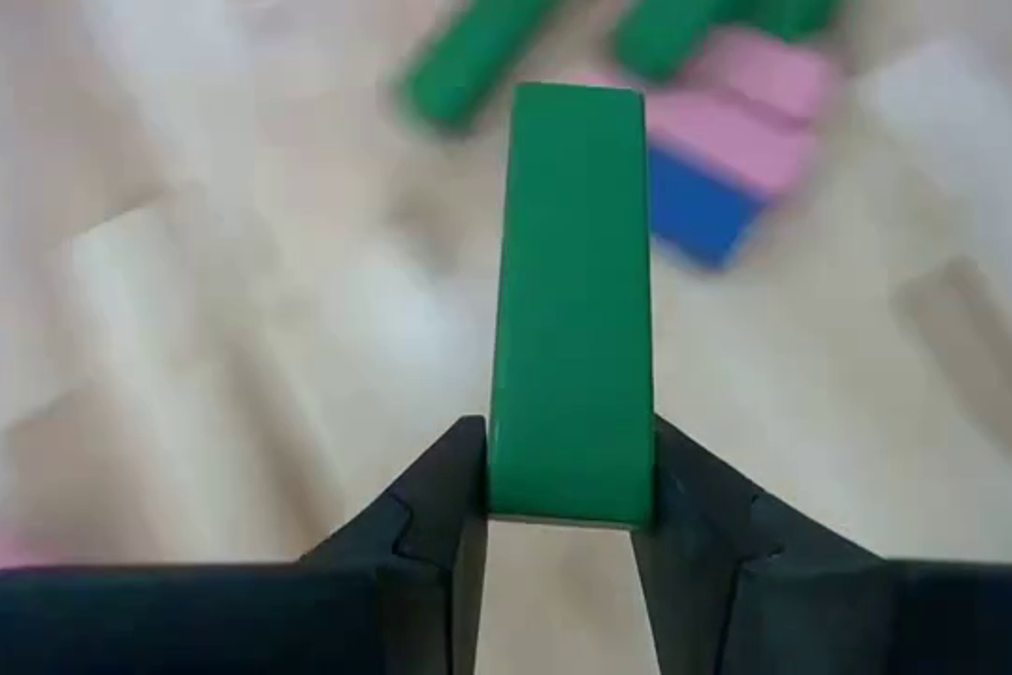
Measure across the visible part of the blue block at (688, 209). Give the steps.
True size: about 2.4 cm
Edges: (670, 241), (708, 174)
Size in pixels = sqrt((708 - 670)^2 + (241 - 174)^2) = 77 px
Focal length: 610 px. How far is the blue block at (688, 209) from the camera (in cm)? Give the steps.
Distance = focal length * true size / size in pixels = 610 * 2.4 / 77 = 19.0 cm
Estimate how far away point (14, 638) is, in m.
0.035
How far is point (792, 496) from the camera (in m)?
0.180
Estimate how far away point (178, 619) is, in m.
0.034
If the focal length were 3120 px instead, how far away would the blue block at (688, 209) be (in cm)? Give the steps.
Distance = focal length * true size / size in pixels = 3120 * 2.4 / 77 = 97.2 cm
